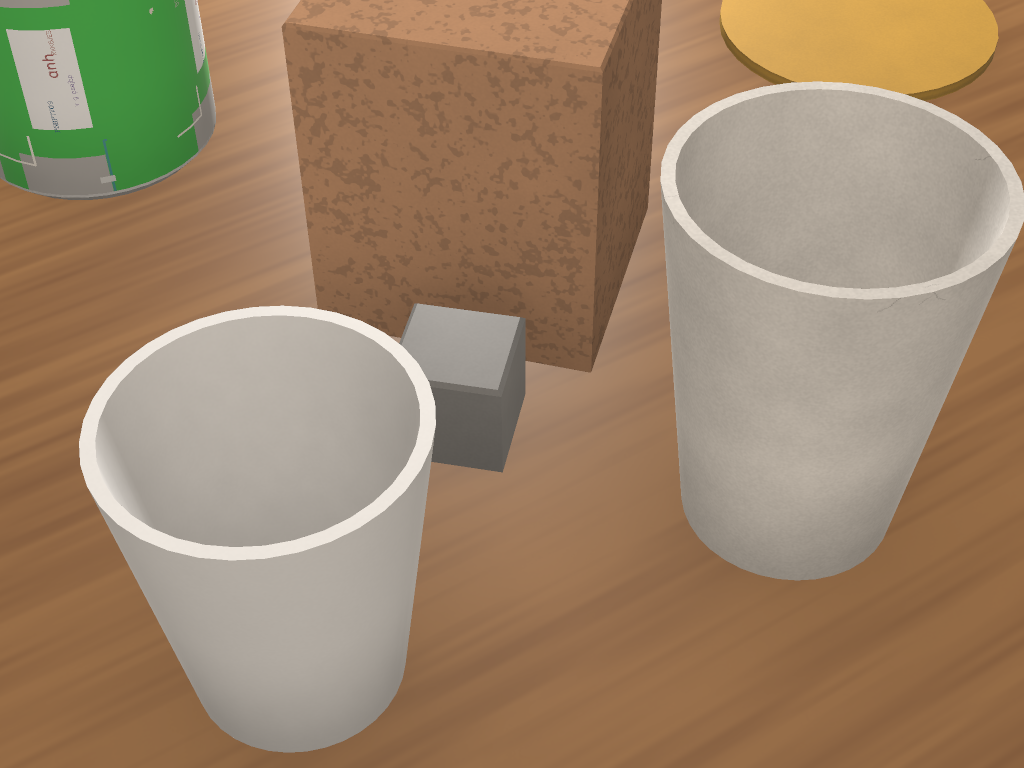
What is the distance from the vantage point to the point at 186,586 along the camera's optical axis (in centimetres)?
27.8

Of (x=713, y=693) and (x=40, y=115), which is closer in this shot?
(x=713, y=693)

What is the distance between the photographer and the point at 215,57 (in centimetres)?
52.5

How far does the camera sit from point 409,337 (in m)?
0.379

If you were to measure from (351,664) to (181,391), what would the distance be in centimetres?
6.6

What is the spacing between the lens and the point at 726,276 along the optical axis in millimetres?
295

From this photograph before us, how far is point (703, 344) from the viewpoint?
1.038ft

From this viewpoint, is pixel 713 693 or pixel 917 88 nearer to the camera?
pixel 713 693

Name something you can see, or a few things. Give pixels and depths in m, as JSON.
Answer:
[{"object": "cube", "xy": [470, 381], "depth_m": 0.368}, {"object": "box", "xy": [475, 158], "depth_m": 0.371}]

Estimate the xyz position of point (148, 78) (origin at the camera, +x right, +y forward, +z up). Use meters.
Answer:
(-0.106, 0.445, 0.089)

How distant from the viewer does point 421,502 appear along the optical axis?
29.4 cm

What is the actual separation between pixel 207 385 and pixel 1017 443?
0.678 ft

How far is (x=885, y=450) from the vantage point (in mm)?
325

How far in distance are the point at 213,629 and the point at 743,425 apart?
0.117 metres

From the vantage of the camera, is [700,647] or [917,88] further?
[917,88]

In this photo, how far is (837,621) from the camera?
35.2 cm

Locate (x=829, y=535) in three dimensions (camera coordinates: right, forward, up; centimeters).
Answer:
(7.2, 34.6, -3.4)

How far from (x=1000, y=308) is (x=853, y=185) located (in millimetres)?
104
